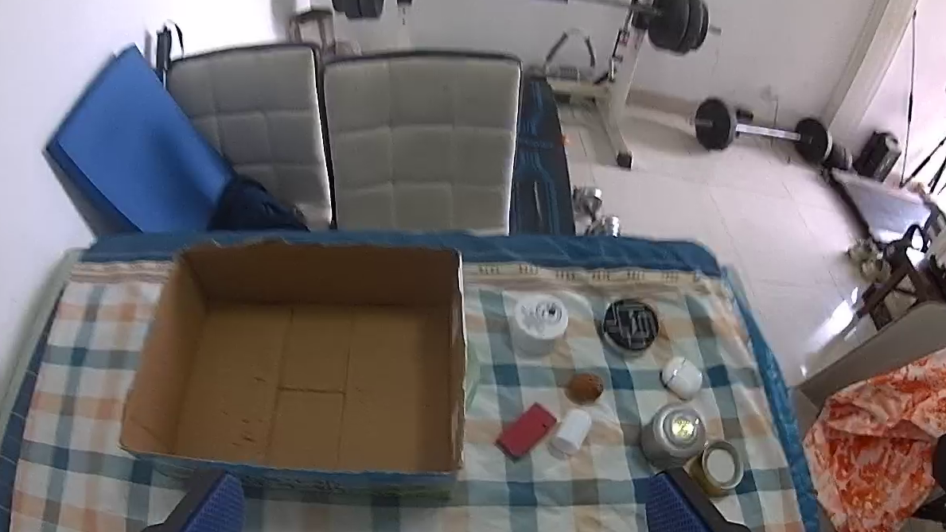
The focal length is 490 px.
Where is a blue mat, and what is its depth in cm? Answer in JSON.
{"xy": [139, 147], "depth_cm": 78.0}
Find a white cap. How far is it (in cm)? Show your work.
Pixel: (569, 431)
Endpoints: (562, 453), (583, 408)
Apparent size = √((583 - 562)² + (453 - 408)²) = 50 px
Physical size ≈ 5.6 cm
Depth = focal length × physical size / apparent size = 490 × 5.6 / 50 = 54.9 cm
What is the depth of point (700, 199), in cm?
192.0
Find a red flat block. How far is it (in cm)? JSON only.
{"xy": [525, 431], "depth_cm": 53.8}
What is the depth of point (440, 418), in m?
0.542
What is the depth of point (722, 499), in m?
0.495
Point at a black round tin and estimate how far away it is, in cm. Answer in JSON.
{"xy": [630, 326], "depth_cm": 60.0}
